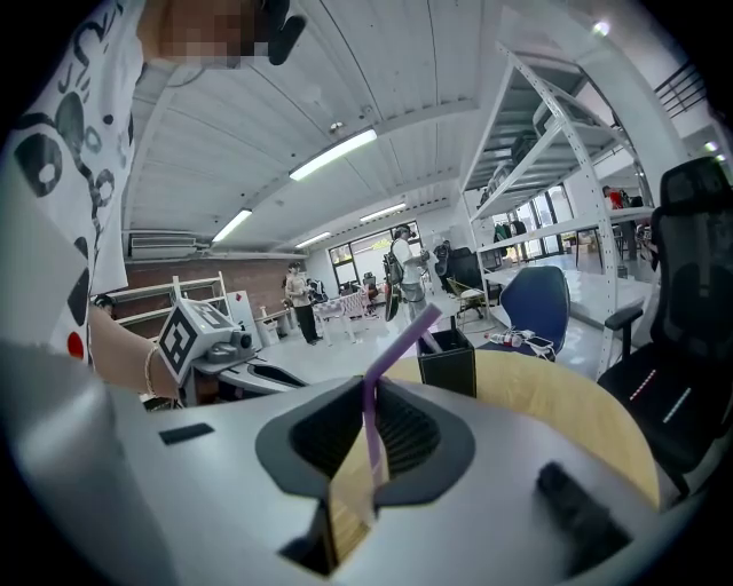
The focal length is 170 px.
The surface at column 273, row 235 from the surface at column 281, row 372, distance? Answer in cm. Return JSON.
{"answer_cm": 514.2}

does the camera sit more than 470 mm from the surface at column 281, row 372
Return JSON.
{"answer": false}

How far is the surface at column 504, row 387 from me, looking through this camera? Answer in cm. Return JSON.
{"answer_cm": 25.8}

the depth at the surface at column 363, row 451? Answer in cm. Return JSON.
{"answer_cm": 22.8}

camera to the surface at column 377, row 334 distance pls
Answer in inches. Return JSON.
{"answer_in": 122.3}

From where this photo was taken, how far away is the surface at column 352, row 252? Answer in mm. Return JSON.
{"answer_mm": 4577}

